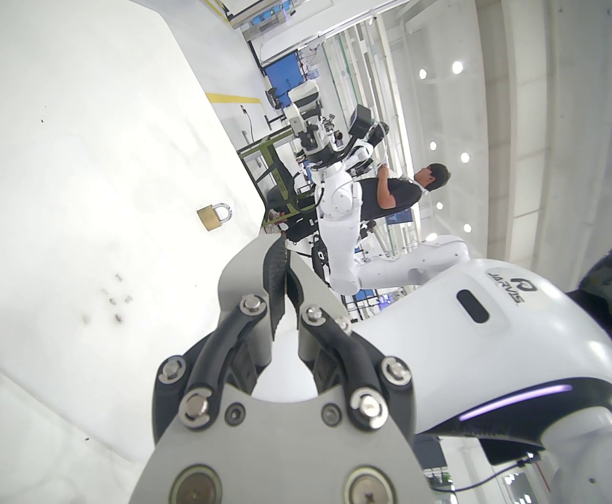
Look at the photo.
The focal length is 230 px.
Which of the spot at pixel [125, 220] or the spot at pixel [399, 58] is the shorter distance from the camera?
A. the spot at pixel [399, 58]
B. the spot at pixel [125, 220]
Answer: B.
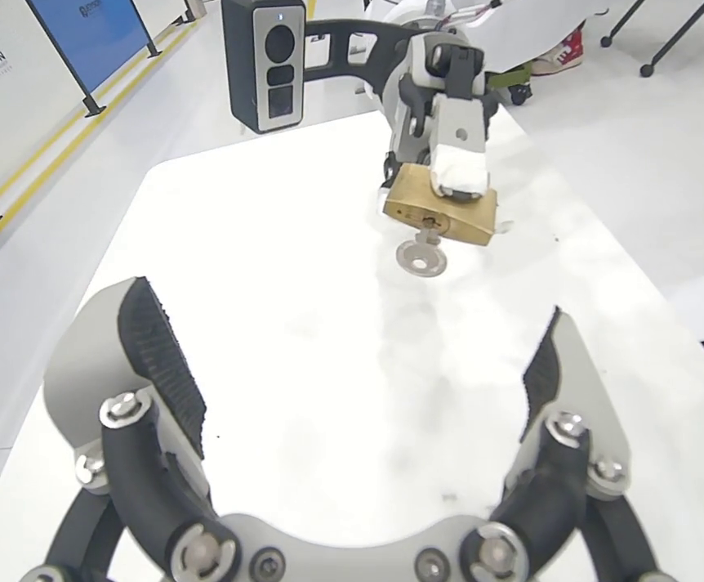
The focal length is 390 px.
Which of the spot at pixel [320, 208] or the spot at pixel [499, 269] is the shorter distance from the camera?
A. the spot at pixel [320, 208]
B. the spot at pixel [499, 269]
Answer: B.
